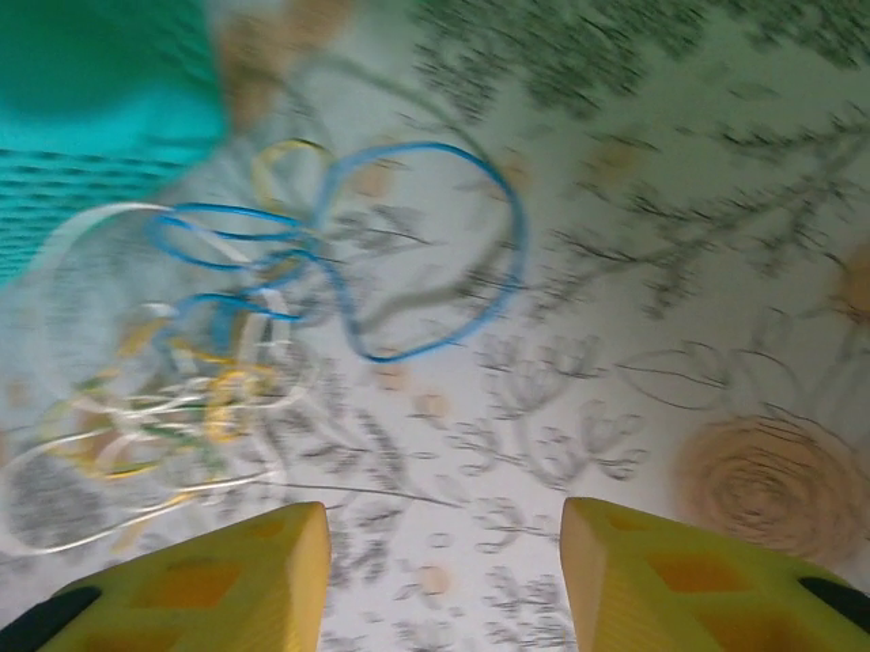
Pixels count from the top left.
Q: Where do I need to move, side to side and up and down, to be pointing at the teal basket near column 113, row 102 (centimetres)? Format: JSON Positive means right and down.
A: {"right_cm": -9.4, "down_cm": -6.6}
